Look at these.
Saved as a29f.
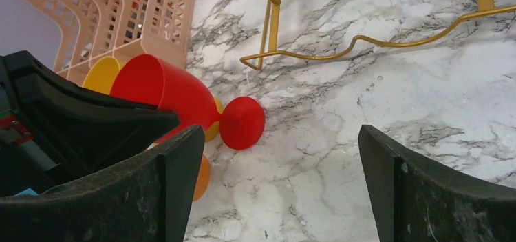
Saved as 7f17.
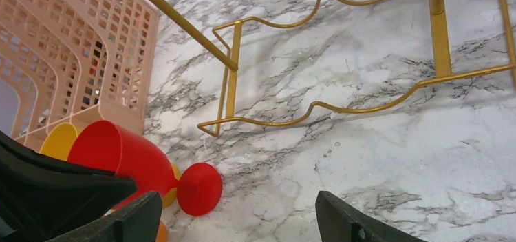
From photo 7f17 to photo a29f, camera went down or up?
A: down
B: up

A

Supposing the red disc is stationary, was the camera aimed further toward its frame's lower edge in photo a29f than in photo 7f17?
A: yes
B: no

A

